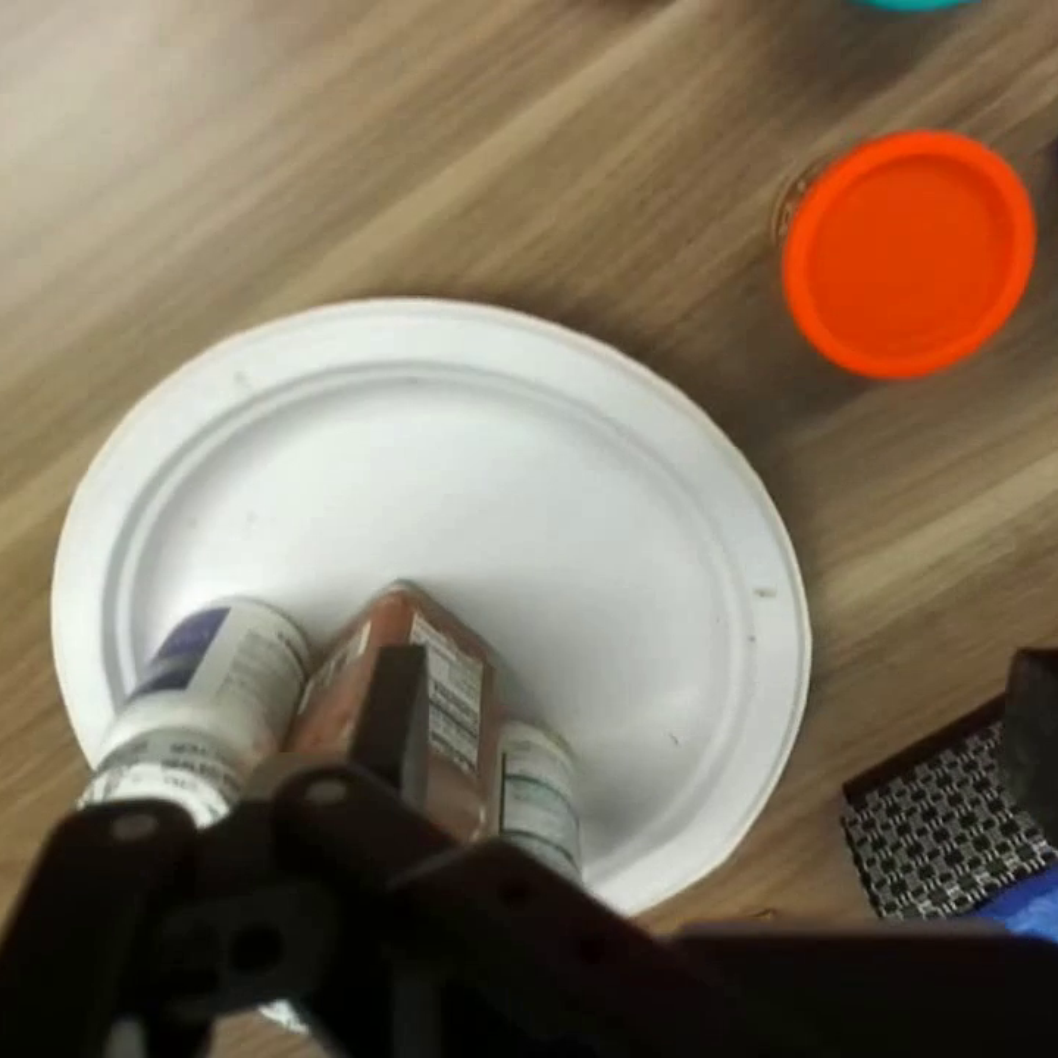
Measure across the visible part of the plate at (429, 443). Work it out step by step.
Real size ≈ 20.8 cm
Opposite edges: (86, 474), (807, 680)
Size in the image = √((807 - 86)² + (680 - 474)²) = 750 px
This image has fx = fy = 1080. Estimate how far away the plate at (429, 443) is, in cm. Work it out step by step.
Depth = focal length × real size / size in the image = 1080 × 20.8 / 750 = 30.0 cm
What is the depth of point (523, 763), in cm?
31.5
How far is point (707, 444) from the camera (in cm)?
27.8
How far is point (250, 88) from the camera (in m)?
0.27
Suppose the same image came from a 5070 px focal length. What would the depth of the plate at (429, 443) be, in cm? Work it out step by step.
Depth = focal length × real size / size in the image = 5070 × 20.8 / 750 = 140.6 cm
